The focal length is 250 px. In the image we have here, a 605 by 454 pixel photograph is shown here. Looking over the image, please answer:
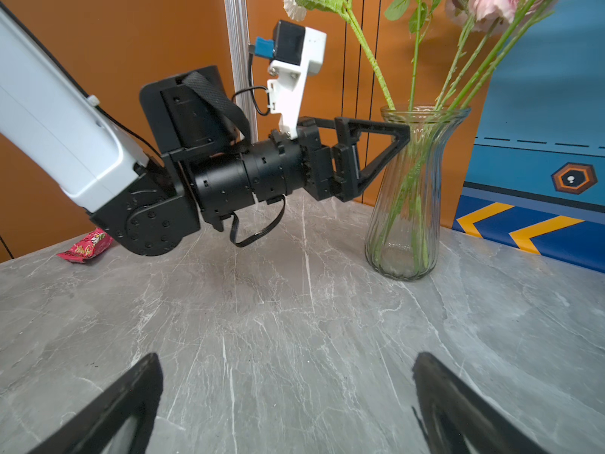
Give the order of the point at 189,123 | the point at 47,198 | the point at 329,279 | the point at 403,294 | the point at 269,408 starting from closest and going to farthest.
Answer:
the point at 189,123 → the point at 269,408 → the point at 403,294 → the point at 329,279 → the point at 47,198

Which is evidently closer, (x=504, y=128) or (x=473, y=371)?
(x=473, y=371)

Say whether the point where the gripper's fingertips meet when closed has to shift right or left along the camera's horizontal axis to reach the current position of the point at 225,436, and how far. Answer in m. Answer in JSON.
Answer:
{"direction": "left", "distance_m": 0.058}

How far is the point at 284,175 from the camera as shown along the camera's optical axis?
246 millimetres

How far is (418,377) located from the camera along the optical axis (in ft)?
0.317

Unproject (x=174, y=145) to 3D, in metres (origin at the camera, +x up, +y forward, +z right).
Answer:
(0.065, 0.209, -0.109)

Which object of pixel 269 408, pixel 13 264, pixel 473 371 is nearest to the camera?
pixel 269 408

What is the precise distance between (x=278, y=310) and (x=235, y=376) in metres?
0.092

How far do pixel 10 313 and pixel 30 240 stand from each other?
25.6 cm

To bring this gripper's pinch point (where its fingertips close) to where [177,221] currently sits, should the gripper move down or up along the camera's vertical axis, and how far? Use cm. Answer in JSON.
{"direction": "up", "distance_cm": 5.2}

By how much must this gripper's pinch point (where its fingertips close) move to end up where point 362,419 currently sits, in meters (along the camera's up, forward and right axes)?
(-0.108, 0.134, 0.059)

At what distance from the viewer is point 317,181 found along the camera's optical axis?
9.24 inches

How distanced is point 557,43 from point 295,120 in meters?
0.408

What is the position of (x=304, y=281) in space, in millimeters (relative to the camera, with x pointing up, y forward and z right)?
(-75, 381, 1)

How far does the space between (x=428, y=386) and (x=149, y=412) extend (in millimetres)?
95

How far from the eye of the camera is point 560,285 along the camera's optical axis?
37.1 centimetres

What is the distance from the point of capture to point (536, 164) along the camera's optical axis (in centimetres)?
42.9

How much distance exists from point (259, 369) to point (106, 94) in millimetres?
622

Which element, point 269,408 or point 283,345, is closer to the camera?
point 269,408

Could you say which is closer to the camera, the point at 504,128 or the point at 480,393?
the point at 480,393

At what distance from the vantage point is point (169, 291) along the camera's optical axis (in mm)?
362

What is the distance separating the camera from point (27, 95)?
155 millimetres

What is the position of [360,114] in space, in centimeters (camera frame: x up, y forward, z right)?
(24.1, 58.1, 13.1)

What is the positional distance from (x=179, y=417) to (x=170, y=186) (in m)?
0.196

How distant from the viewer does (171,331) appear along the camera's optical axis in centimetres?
30.3

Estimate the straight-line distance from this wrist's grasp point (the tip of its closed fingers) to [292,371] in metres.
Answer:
0.192

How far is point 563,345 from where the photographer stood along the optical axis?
292 mm
